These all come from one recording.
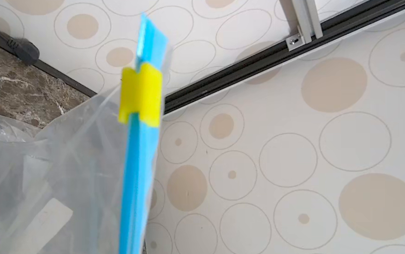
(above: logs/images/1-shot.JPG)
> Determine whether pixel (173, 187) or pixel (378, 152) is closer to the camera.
pixel (378, 152)
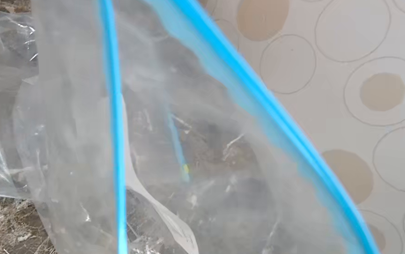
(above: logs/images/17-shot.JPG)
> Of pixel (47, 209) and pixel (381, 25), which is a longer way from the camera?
pixel (381, 25)
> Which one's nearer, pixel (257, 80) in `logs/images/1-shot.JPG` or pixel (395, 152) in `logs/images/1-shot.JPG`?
pixel (395, 152) in `logs/images/1-shot.JPG`
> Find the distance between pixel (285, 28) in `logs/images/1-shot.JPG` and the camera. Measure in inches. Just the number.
28.1
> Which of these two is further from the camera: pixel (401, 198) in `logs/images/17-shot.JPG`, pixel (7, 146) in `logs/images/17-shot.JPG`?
pixel (401, 198) in `logs/images/17-shot.JPG`
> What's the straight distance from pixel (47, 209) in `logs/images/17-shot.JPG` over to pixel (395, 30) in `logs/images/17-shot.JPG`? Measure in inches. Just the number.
22.6
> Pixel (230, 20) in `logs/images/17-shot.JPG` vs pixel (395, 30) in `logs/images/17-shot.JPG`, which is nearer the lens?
pixel (395, 30) in `logs/images/17-shot.JPG`
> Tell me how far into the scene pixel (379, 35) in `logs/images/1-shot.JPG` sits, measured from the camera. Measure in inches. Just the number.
27.8
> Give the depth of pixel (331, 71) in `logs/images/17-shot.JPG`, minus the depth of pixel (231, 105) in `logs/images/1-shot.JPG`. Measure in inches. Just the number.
-5.3
